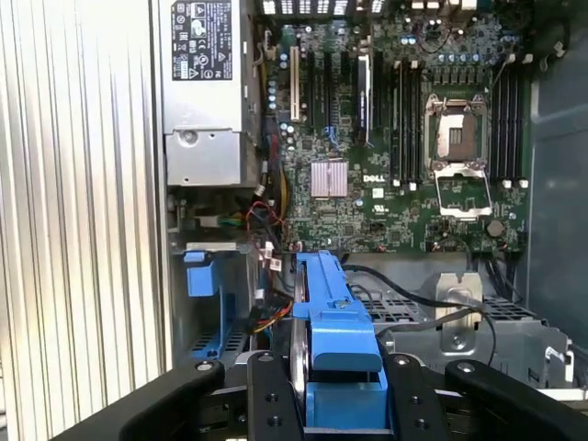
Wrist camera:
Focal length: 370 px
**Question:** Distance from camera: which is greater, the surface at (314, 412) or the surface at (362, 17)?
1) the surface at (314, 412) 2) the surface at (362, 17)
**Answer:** 2

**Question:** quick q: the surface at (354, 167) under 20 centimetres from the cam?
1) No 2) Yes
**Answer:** 1

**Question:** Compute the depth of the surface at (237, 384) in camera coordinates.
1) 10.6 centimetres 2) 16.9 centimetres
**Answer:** 1

